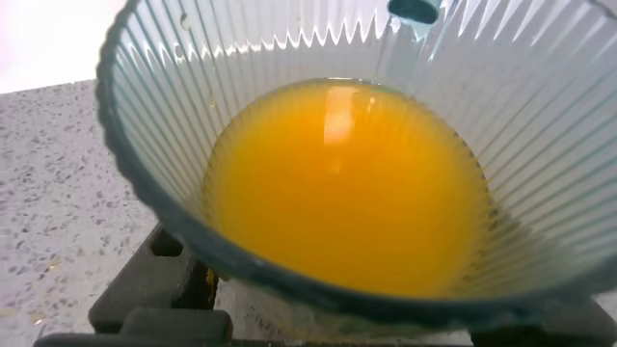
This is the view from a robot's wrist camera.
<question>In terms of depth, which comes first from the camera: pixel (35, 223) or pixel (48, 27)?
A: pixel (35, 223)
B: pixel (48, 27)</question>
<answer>A: pixel (35, 223)</answer>
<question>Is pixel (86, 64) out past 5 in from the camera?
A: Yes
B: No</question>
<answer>A: Yes</answer>
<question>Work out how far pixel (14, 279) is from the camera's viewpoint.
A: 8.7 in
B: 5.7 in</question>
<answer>B: 5.7 in</answer>
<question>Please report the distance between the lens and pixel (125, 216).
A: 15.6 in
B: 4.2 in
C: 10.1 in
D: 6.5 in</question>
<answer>D: 6.5 in</answer>
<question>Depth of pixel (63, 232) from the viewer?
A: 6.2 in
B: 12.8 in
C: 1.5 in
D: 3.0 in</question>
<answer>A: 6.2 in</answer>
